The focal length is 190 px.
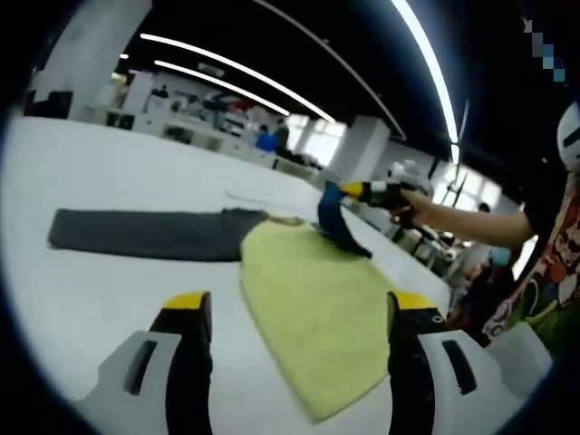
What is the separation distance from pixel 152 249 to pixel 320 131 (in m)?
6.170

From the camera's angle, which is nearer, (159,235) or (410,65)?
(159,235)

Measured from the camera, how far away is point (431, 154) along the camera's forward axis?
12.805ft

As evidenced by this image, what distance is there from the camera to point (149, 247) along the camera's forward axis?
190 millimetres

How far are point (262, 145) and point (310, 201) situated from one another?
6.871ft

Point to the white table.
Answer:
[109, 281]

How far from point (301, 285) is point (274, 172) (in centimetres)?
95.0

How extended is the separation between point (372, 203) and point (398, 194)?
0.202 ft

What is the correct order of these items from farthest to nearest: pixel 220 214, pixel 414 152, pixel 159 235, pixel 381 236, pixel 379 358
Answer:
pixel 414 152, pixel 381 236, pixel 220 214, pixel 159 235, pixel 379 358

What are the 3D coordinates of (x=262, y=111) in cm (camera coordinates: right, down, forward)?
(-122.3, -354.1, 595.0)

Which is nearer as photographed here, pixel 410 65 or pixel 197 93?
pixel 410 65

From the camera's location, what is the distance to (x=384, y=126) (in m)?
4.090

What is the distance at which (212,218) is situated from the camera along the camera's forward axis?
33.9 cm

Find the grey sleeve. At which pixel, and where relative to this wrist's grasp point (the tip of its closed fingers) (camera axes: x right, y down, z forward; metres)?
(145, 233), offset (-0.211, -0.022, 0.083)

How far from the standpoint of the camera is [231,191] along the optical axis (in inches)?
20.46

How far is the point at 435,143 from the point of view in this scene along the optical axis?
355.9cm

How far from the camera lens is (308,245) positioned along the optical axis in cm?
41.5

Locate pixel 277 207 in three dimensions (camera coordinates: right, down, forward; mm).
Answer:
(-59, -15, 571)

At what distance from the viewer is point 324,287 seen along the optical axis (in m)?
0.297
